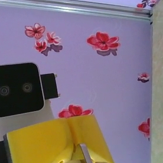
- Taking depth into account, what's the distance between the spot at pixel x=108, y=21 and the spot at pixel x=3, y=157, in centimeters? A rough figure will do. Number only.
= 75
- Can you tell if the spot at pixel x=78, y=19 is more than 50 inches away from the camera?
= no
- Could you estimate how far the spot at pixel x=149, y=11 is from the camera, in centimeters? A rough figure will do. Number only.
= 82
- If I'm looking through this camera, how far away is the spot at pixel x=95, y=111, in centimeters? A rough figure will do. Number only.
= 78
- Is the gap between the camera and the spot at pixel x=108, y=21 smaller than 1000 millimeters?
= yes
